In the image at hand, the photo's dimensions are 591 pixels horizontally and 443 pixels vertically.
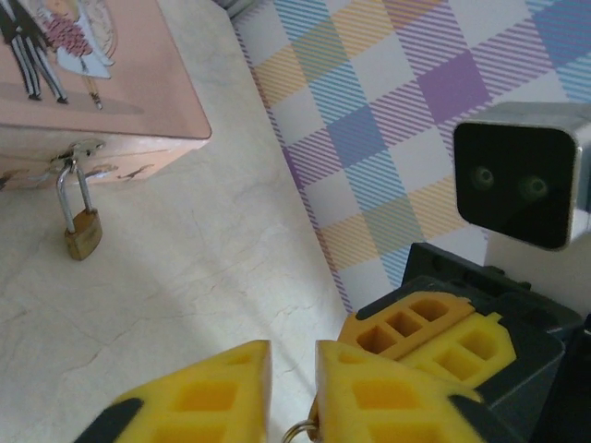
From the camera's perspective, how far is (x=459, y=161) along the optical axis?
0.419 ft

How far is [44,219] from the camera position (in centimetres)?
25.4

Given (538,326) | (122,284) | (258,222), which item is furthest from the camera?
(258,222)

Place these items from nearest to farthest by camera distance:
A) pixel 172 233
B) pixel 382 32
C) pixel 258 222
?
1. pixel 172 233
2. pixel 258 222
3. pixel 382 32

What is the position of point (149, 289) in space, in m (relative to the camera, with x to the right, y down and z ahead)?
(-0.120, 0.057, 0.308)

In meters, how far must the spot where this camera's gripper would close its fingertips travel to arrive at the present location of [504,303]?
0.08

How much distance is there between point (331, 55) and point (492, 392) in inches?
26.55

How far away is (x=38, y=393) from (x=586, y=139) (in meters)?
0.29

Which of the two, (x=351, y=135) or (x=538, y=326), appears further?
(x=351, y=135)

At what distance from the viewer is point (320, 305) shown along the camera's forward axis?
57.1 centimetres

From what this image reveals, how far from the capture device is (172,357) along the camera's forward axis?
302 millimetres

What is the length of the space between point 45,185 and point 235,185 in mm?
250

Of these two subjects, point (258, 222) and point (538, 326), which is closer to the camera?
point (538, 326)

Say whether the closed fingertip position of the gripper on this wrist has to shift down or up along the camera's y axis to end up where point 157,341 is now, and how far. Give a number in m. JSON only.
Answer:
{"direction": "down", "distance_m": 0.063}

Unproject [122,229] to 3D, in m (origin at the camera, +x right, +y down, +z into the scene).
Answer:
(-0.142, 0.006, 0.306)

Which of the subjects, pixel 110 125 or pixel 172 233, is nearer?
pixel 110 125

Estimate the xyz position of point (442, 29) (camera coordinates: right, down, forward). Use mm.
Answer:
(249, -314, 585)

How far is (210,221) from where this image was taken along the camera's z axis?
411mm

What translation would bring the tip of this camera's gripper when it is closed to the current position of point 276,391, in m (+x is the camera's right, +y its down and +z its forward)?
(-0.016, 0.153, 0.309)

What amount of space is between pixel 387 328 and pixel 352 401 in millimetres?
59

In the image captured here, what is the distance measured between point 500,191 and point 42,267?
0.881 feet

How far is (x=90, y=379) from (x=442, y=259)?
0.23 meters

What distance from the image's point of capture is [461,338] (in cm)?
10.8

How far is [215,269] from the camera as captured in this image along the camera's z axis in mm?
390

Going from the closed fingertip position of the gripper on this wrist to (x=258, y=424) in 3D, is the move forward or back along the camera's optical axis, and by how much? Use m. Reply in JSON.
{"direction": "back", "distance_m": 0.032}

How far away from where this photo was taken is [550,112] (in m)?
0.11

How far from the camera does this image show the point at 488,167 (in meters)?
0.12
